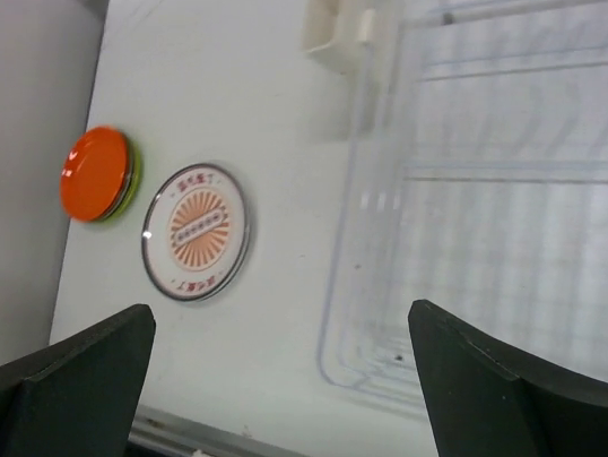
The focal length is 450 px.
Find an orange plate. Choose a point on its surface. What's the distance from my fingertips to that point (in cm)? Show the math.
Where the fingertips would meet: at (280, 311), depth ~ 14.9 cm
Orange plate: at (96, 164), depth ~ 69.5 cm
Forward = object depth - fingertip depth = 69.5 - 14.9 = 54.6 cm
Right of the fingertips ~ -30.7 cm
Down from the fingertips ~ -15.8 cm
Total distance = sqrt(forward**2 + right**2 + down**2) = sqrt(54.6**2 + (-30.7)**2 + (-15.8)**2) = 64.6 cm
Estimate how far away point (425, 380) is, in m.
0.13
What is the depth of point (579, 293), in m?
0.38
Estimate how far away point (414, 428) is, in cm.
42.7
